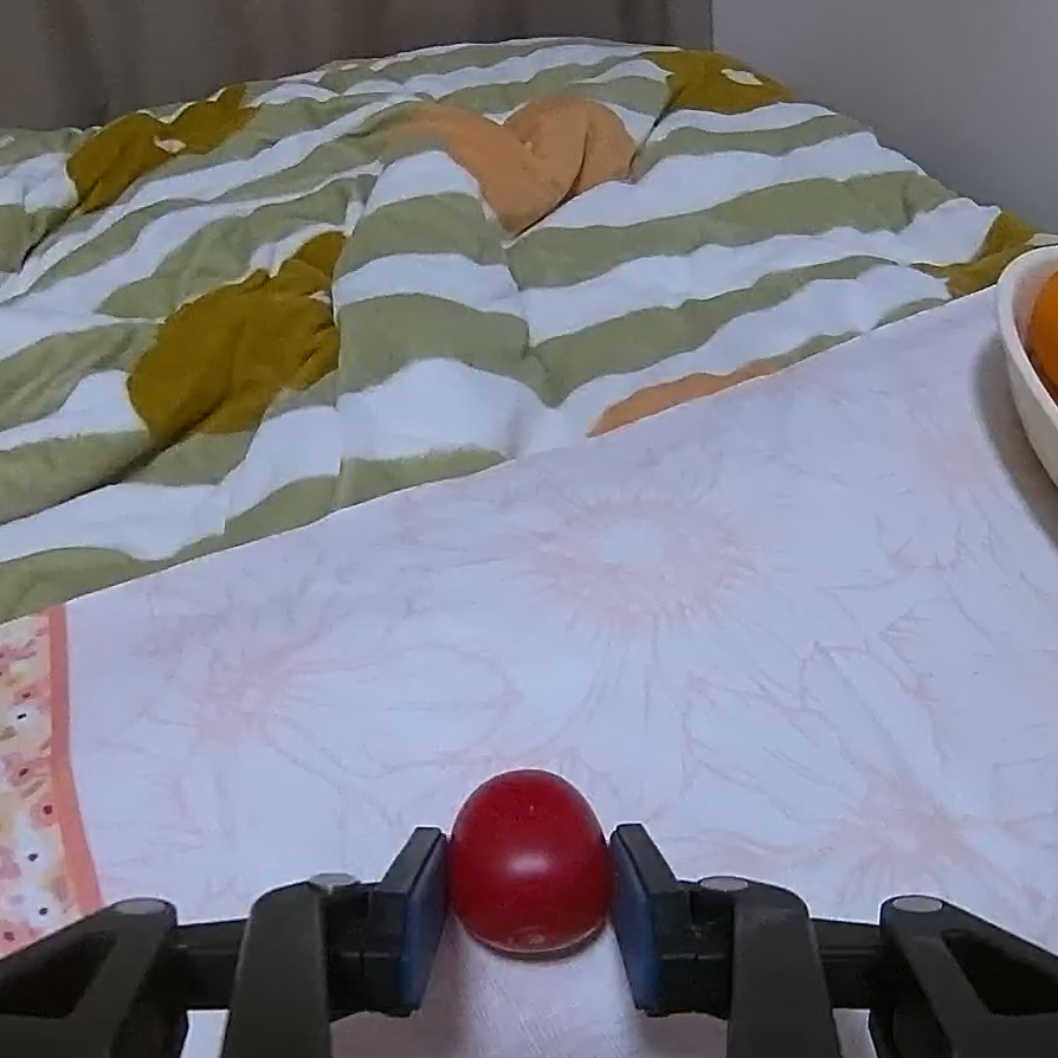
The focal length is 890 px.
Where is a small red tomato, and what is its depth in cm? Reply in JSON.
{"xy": [529, 875], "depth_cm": 14.7}
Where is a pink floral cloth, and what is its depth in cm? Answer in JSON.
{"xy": [703, 595], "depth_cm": 20.8}
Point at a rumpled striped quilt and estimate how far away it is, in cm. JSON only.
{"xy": [291, 275], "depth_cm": 60.0}
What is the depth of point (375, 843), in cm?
17.3
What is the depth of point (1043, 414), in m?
0.209
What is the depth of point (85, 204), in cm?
72.1
